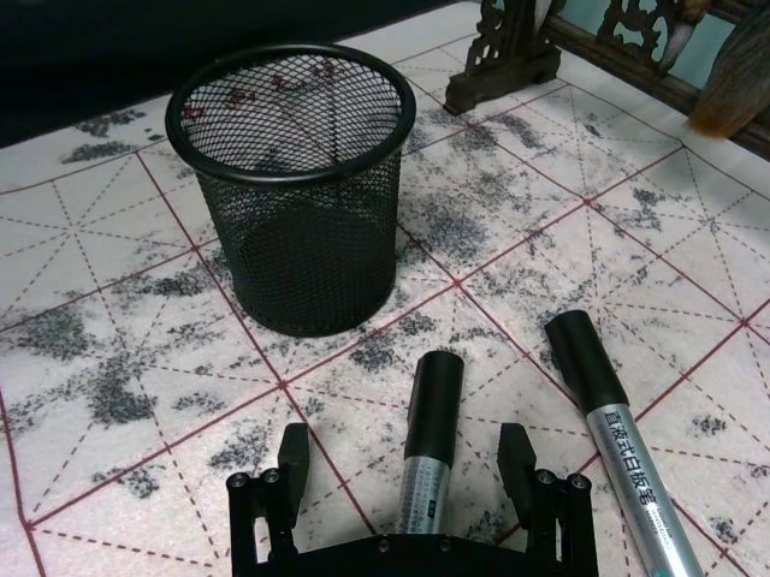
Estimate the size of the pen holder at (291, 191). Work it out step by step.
Real size: about 12.7 cm
Opposite edges: (261, 47), (376, 311)
Size in pixels = sqrt((376 - 261)^2 + (311 - 47)^2) = 288 px
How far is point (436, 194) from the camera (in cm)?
28.5
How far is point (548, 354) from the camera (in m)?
0.221
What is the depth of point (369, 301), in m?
0.225
